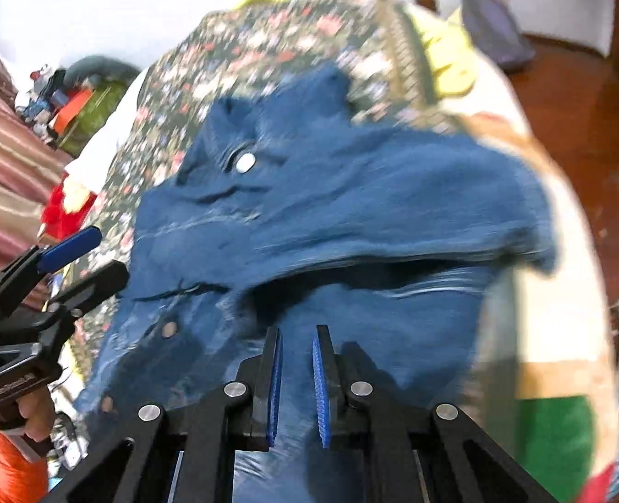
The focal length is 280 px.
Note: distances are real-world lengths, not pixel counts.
I want to know how far point (220, 357) is from point (485, 71).
Answer:
0.563 m
Order point (259, 457) and point (220, 357) by distance to the camera: which is closest?
Answer:
point (259, 457)
Depth to point (485, 71), please.
Answer:
0.340 m
Need the closer of point (464, 196) and point (132, 146) to the camera.
Answer:
point (464, 196)
